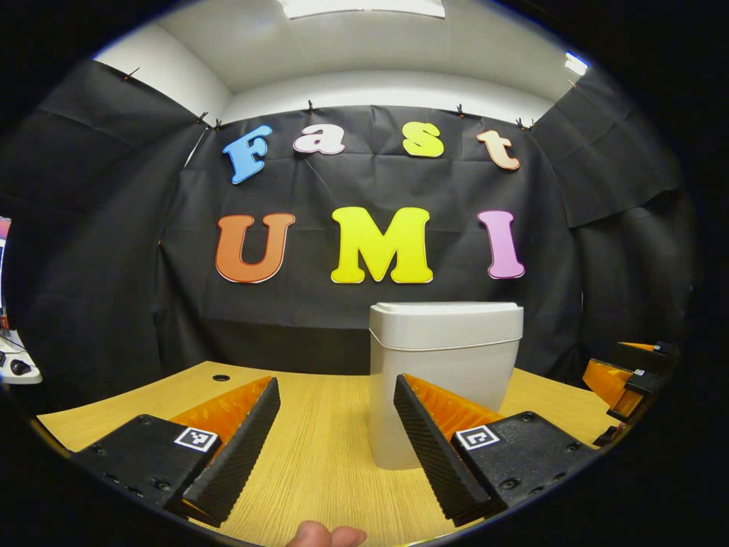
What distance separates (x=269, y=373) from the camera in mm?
651

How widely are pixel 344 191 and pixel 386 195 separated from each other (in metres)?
0.158

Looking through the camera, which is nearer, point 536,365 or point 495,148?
point 536,365

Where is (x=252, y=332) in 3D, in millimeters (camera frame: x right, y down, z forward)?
(-359, 217, 702)

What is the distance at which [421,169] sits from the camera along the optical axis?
0.887m

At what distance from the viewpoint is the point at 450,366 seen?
240mm

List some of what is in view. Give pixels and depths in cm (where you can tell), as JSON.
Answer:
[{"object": "mouse", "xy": [20, 366]}, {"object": "light wood-grain tabletop", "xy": [314, 455], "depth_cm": 28.1}, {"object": "white rectangular plastic desktop bin", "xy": [443, 380], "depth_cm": 24.0}]

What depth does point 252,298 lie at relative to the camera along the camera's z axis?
73.3 cm

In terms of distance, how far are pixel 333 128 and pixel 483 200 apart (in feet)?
2.412

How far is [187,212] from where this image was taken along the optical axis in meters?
0.738

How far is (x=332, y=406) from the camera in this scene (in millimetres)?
476

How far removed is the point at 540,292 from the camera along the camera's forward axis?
730 millimetres

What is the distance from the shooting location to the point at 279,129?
2.883ft

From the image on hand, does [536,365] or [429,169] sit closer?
[536,365]

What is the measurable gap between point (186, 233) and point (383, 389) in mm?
901

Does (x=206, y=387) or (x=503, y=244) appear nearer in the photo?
(x=206, y=387)

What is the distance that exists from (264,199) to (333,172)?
29.0 cm

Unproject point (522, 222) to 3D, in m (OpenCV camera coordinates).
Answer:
(0.638, -0.229, 0.806)
